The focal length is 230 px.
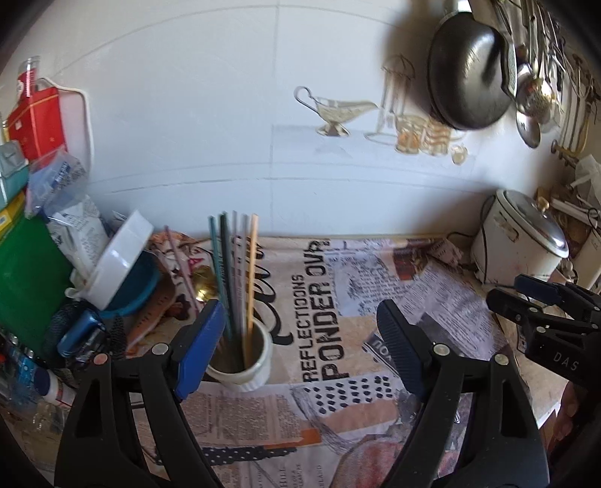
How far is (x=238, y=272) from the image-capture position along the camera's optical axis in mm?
260

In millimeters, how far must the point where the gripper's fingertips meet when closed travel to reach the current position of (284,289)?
297

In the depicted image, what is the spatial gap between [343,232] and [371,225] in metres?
0.064

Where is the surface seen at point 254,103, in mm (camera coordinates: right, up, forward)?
(-69, 205, 295)

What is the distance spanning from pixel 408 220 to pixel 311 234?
22.3 centimetres

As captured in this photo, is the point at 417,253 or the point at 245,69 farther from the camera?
the point at 417,253

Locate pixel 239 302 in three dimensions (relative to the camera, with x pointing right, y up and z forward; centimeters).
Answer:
(-7.3, -7.2, 26.1)

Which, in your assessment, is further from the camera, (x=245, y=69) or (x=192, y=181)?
(x=192, y=181)

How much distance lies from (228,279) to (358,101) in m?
0.320

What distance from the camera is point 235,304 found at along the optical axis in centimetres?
26.1

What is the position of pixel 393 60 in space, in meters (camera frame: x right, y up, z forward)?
(0.145, 0.284, 0.258)

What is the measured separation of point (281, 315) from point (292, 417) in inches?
6.88

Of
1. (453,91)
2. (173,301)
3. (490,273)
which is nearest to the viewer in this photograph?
(453,91)

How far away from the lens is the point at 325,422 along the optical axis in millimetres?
245

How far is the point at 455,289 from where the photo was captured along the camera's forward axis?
43.8cm

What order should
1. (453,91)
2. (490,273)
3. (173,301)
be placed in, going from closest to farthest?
(453,91) → (173,301) → (490,273)

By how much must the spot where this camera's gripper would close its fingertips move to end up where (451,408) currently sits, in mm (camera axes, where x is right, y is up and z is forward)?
(44, -14, -88)

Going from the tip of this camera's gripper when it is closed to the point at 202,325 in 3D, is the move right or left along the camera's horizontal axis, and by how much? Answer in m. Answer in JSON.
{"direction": "left", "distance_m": 0.044}

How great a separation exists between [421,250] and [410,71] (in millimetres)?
414

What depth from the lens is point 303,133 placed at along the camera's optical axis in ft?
1.107

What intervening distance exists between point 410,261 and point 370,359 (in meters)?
0.269

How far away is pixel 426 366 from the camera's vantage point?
0.065 meters

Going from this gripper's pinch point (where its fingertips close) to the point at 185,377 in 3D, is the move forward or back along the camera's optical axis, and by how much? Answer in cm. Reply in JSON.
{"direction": "back", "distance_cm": 6.5}

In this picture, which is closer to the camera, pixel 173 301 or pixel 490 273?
pixel 173 301

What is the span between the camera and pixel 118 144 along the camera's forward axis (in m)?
0.284

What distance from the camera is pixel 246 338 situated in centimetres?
26.6

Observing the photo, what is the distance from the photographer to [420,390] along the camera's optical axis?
6.1 centimetres
